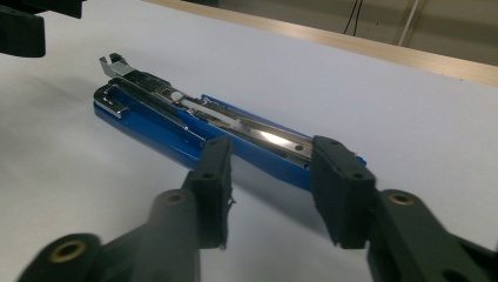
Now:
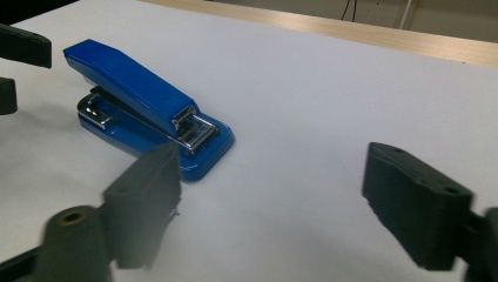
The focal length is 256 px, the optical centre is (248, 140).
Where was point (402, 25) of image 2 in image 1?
[401, 42]
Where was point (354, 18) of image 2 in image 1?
[355, 33]
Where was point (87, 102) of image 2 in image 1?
[103, 92]
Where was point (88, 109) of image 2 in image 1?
[105, 99]
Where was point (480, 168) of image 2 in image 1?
[474, 174]
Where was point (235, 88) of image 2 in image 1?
[245, 89]
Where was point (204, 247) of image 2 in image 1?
hidden
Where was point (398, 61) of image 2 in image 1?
[400, 74]
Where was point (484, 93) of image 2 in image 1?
[479, 108]
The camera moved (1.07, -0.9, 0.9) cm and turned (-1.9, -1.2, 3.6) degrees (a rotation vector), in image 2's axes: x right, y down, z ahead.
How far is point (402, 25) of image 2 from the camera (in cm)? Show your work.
Match in image 1: (401, 42)
Lens distortion: small
Corrected for the turn = (401, 42) rotated by (1.9, 1.2, -3.6) degrees = (404, 21)
Parallax in y = 21 − 25 = -4 px, too small to triangulate
Depth by eye ≈ 117.4 cm
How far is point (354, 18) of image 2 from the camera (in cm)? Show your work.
Match in image 1: (355, 33)
Lens distortion: small
Corrected for the turn = (355, 33) rotated by (1.9, 1.2, -3.6) degrees = (356, 15)
Parallax in y = 15 − 18 = -3 px, too small to triangulate
Depth by eye ≈ 122.9 cm
